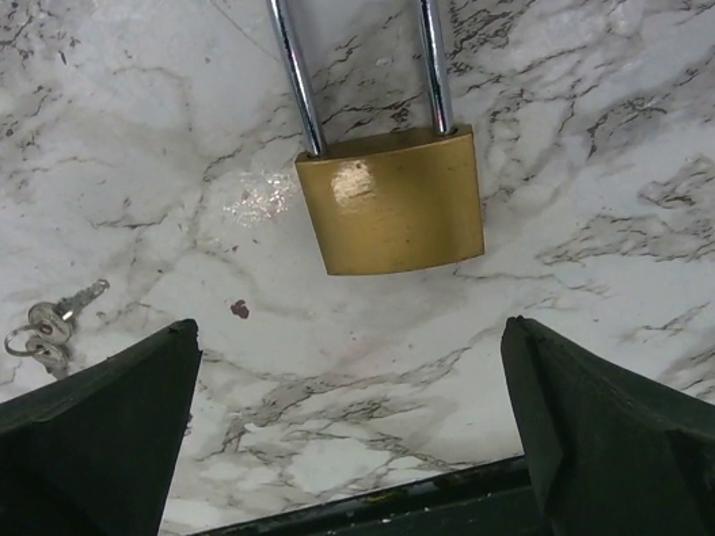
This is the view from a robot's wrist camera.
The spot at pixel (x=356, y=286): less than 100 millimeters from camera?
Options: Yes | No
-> No
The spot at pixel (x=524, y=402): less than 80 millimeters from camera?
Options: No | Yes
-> No
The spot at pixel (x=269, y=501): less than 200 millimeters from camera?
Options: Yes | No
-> No
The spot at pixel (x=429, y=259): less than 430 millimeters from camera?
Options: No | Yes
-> Yes
